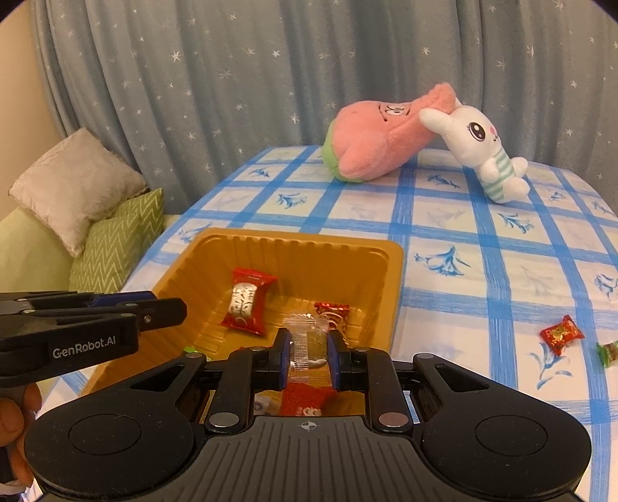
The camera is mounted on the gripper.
Measured from the camera, pixel (149,143) is 86.5 cm away.
Straight-line distance, pixel (374,244) to pixel (208,36): 73.5 cm.
The real-world distance between pixel (149,143) and pixel (325,124) is approximately 65.9 cm.
Pixel (477,51) lies at a distance from pixel (323,36) of about 34.0 cm.
As far as I can tell, pixel (208,36) is 54.6 cm from the camera.
From the camera's viewpoint, the closer of pixel (374,244) and pixel (325,124) is pixel (374,244).
